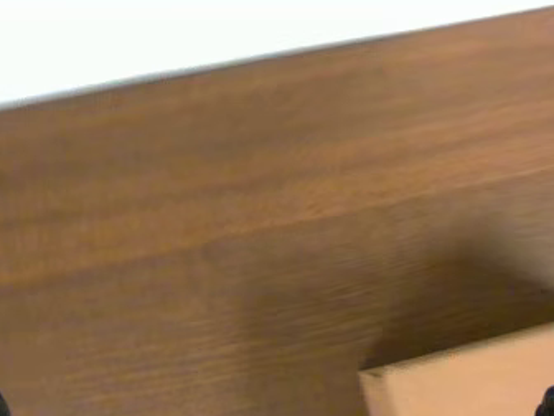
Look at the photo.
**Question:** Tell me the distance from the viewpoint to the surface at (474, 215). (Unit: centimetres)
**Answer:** 43.0 centimetres

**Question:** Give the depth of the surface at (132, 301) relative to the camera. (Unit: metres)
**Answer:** 0.409 metres

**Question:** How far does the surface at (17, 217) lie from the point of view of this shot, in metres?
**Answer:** 0.425 metres

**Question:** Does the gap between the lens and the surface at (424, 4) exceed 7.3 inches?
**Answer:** yep

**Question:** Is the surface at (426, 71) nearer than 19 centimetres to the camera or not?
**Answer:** nope

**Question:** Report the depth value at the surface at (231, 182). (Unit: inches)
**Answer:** 17.1 inches

